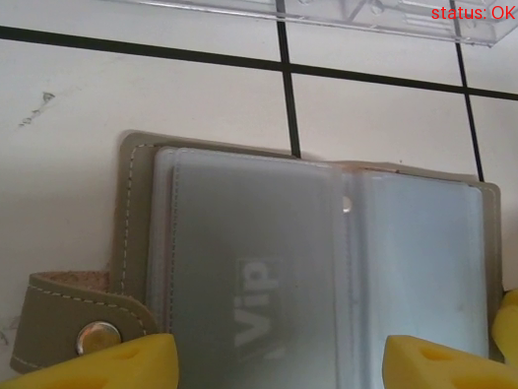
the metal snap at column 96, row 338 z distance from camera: 9 cm.
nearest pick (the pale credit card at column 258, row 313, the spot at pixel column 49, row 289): The spot at pixel column 49, row 289.
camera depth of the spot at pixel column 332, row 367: 12 cm.
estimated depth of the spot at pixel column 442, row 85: 18 cm.
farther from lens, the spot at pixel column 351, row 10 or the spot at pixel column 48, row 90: The spot at pixel column 351, row 10.
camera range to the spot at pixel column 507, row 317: 15 cm.
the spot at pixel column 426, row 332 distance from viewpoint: 14 cm.
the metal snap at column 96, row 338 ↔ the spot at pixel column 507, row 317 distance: 15 cm.
